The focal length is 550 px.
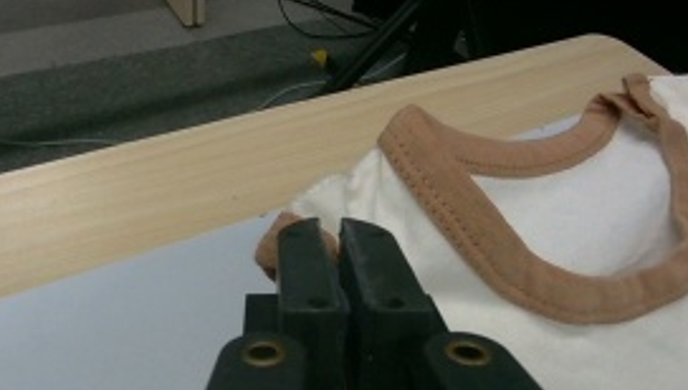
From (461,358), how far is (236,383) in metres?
0.029

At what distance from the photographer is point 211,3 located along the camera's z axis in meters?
1.743

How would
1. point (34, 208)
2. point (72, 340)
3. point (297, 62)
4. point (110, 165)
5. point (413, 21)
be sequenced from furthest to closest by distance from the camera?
point (297, 62), point (413, 21), point (110, 165), point (34, 208), point (72, 340)

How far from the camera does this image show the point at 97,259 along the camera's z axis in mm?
261

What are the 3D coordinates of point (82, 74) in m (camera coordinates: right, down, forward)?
(-0.684, -0.315, 1.387)

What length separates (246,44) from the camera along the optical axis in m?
1.614

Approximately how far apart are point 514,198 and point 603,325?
0.044m

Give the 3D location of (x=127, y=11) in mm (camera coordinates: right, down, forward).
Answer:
(-656, -555, 1632)

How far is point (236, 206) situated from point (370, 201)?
0.173m

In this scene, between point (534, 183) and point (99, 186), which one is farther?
point (99, 186)

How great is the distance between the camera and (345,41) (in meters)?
1.721

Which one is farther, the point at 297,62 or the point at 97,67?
the point at 297,62

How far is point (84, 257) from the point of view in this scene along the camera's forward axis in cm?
26.1

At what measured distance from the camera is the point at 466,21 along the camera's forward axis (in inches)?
52.75

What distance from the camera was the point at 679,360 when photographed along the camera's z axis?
15.5 cm

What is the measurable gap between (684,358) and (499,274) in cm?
6.3

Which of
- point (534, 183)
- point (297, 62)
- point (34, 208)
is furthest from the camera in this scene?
point (297, 62)

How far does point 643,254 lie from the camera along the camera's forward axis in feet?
0.576

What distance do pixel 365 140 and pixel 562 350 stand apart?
240 millimetres

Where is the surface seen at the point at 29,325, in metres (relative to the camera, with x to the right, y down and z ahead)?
(-0.129, 0.053, 0.210)

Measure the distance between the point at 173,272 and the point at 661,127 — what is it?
0.650ft

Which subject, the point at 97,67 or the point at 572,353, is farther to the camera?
the point at 97,67

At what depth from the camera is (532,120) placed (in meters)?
0.416
